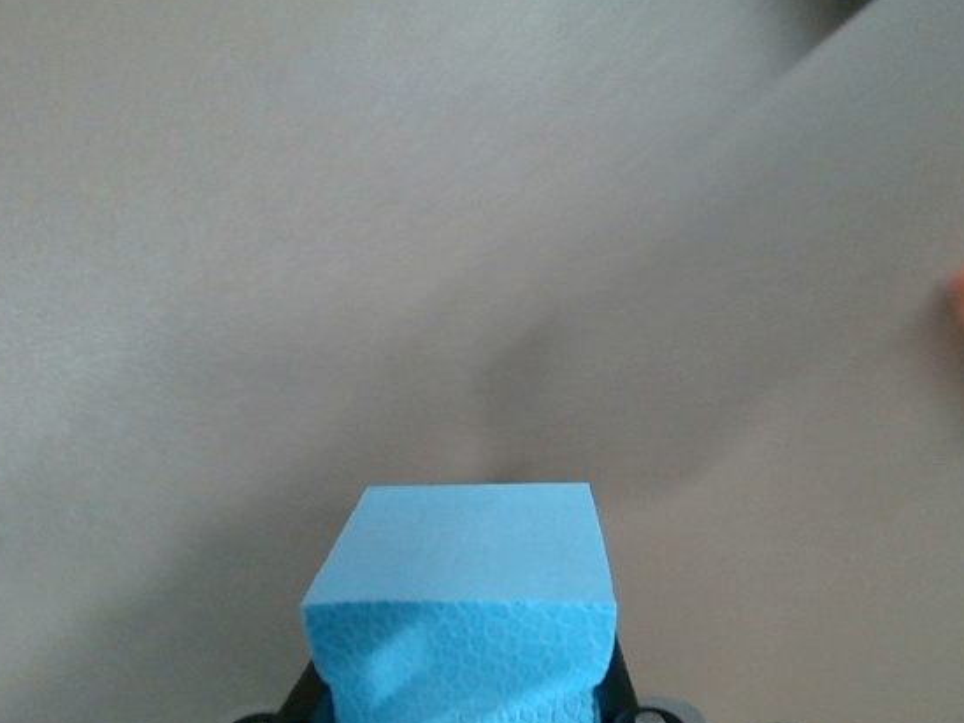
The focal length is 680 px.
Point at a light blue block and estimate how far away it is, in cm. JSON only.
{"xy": [462, 604], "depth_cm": 12.0}
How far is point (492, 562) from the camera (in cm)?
13.3
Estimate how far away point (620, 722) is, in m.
0.115
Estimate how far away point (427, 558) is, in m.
0.136
